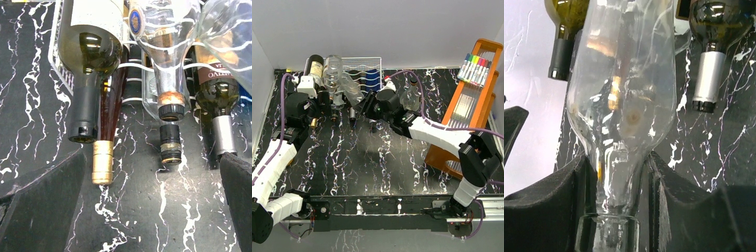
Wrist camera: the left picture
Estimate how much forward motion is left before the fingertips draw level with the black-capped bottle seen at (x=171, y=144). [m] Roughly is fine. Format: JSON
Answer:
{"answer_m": 0.11}
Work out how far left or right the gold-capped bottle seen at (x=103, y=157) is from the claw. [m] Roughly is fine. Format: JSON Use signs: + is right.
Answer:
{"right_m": -0.07}
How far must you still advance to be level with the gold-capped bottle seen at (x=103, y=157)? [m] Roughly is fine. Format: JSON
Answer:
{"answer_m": 0.09}
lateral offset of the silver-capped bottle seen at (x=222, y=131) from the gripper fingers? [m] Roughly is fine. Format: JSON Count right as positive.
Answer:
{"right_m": 0.10}
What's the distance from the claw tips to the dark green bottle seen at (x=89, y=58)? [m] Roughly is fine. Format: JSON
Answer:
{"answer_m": 0.16}
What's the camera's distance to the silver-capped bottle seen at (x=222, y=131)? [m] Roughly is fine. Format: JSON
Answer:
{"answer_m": 0.34}
